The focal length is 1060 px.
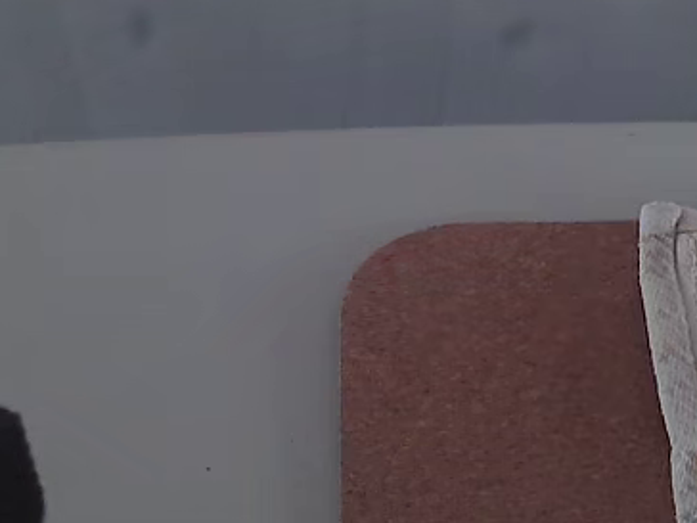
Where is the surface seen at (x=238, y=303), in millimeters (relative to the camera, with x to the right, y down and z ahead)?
(-35, 13, 333)

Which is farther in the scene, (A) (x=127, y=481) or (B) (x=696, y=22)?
(B) (x=696, y=22)

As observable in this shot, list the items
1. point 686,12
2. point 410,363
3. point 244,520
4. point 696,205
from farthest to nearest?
point 686,12
point 696,205
point 410,363
point 244,520

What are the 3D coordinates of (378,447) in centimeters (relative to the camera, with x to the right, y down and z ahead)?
(0.8, 5.3, 29.9)

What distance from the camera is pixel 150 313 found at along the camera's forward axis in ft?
1.091

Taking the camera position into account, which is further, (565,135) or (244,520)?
(565,135)

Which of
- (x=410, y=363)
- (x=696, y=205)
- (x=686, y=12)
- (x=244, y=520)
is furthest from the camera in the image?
(x=686, y=12)

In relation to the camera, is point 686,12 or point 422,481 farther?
point 686,12

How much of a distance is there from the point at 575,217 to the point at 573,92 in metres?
0.417

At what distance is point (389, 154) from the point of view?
369mm

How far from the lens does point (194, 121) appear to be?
0.767m

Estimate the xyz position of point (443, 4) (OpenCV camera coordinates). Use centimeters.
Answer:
(6.1, -16.8, 67.8)

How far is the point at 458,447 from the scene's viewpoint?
29.8cm

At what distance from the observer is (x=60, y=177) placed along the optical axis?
0.368m

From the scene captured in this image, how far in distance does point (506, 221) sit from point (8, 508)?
27.2 cm

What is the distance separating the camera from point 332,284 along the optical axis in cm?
33.6

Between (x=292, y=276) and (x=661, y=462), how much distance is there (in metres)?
0.129

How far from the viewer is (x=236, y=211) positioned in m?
0.355

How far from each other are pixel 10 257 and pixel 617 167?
21.4 centimetres

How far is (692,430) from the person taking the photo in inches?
11.56

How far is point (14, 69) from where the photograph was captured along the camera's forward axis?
2.364ft

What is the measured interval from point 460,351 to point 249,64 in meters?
0.448

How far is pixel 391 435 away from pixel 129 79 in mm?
496
